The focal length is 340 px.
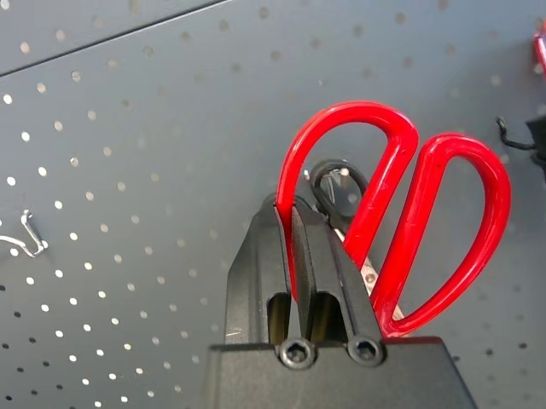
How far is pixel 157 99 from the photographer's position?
0.660 ft

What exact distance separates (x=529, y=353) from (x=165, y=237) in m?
0.265

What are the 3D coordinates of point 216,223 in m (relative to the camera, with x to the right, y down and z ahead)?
(-0.037, 0.011, 0.222)

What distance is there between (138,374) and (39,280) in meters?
0.104

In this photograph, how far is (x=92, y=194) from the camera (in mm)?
224

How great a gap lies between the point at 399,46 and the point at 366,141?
54mm

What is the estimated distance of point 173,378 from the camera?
0.264m

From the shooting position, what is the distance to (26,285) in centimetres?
24.9

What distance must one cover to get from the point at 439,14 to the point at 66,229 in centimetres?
26.8

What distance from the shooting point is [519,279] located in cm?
21.8

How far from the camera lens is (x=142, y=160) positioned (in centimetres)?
21.3

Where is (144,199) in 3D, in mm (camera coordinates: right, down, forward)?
(-85, -5, 221)

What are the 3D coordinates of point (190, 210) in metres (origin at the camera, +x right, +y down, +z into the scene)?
(-0.054, 0.002, 0.220)

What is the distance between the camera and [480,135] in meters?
0.194

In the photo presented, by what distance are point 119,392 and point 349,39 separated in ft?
1.008

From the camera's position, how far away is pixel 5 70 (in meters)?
0.206

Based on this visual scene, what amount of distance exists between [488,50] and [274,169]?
0.442 feet

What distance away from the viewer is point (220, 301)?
0.789ft
